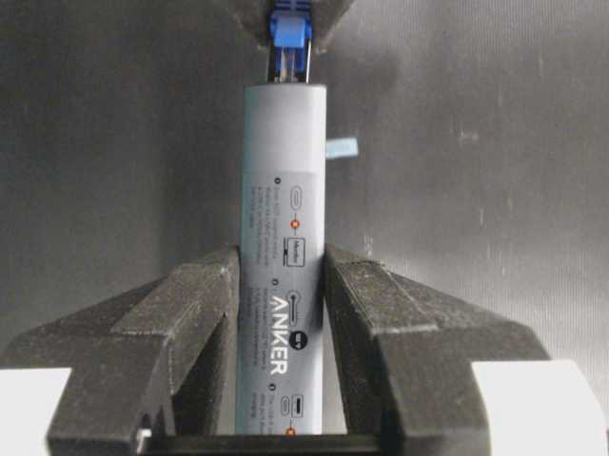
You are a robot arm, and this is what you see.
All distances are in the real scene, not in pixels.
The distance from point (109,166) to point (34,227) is 1.4 inches.
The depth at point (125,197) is 8.9 inches.
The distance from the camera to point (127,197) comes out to 8.9 inches.
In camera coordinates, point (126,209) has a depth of 8.9 inches.
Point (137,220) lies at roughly 8.9 inches from the camera.
